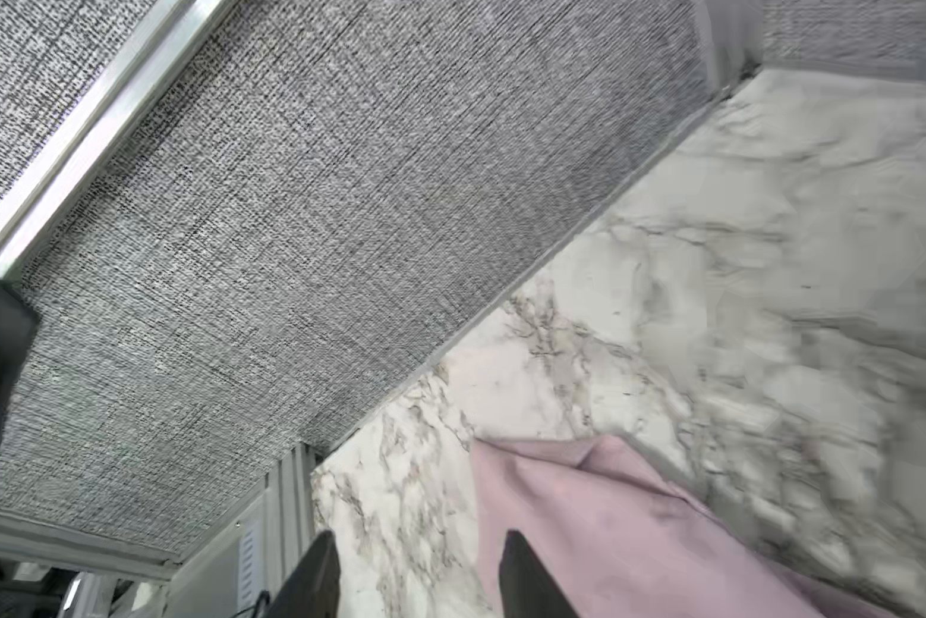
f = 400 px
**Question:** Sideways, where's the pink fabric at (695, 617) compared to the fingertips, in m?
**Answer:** For the pink fabric at (695, 617): 0.170 metres right.

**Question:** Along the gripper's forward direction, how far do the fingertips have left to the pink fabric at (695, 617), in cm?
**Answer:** 8.1 centimetres along the approach axis.

